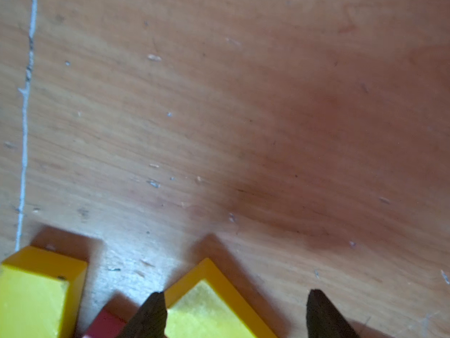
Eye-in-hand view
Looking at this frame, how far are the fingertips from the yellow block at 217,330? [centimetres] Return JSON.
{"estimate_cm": 2.2}
